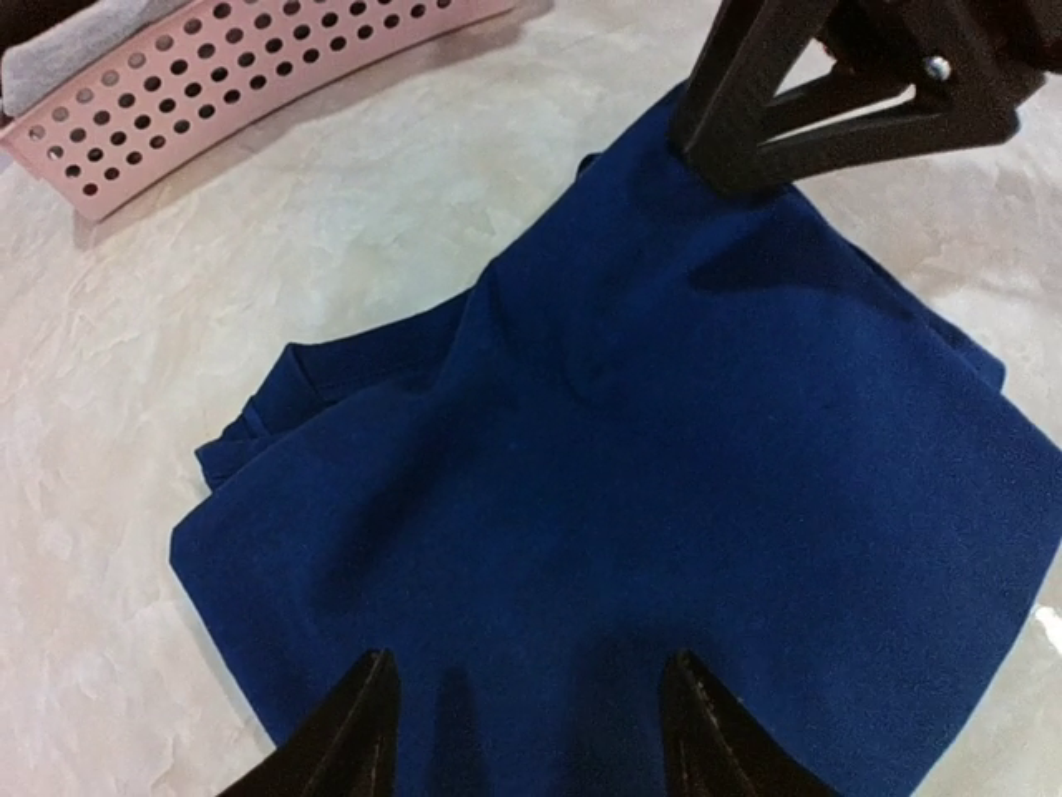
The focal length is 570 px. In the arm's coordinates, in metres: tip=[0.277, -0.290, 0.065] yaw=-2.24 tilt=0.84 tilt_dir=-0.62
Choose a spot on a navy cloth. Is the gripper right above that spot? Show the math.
Navy cloth: at (684, 430)
Where the gripper would land: (538, 666)
Gap right in the image ≈ 0.040 m
Gap up in the image ≈ 0.061 m
Image right, in the arm's axes = (cos(yaw), sin(yaw)) = (cos(-2.24), sin(-2.24)) = (-0.620, -0.784)
Image up, in the arm's axes = (-sin(yaw), cos(yaw)) = (0.784, -0.620)
Move = gap right * image right + gap up * image up = 0.040 * (-0.620, -0.784) + 0.061 * (0.784, -0.620) = (0.023, -0.069) m
Target = tip + move = (0.277, -0.290) + (0.023, -0.069) = (0.300, -0.359) m
Distance to move = sqrt(0.023^2 + (-0.069)^2) = 0.073 m
Lined up (within 0.02 m)? 0.073 >= 0.02, so no
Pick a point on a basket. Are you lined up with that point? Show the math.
Basket: at (223, 62)
Where the gripper would land: (538, 666)
Gap right in the image ≈ -0.146 m
Gap up in the image ≈ 0.236 m
Image right, in the arm's axes = (cos(yaw), sin(yaw)) = (cos(-2.24), sin(-2.24)) = (-0.620, -0.784)
Image up, in the arm's axes = (-sin(yaw), cos(yaw)) = (0.784, -0.620)
Move = gap right * image right + gap up * image up = -0.146 * (-0.620, -0.784) + 0.236 * (0.784, -0.620) = (0.276, -0.032) m
Target = tip + move = (0.277, -0.290) + (0.276, -0.032) = (0.553, -0.322) m
Distance to move = sqrt(0.276^2 + (-0.032)^2) = 0.278 m
Lined up (within 0.02 m)? 0.278 >= 0.02, so no
